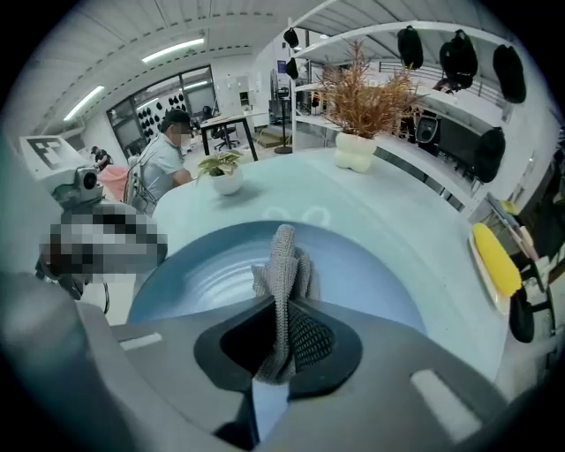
- Farther one, the cloth at 285,264 or pixel 355,229?
- Pixel 355,229
- Can you tell me which is farther away, pixel 214,193 or the plate at 204,264?
- Pixel 214,193
- Guess how far pixel 312,110 is from the lens. (Unit: centimeters)
- About 346.5 cm
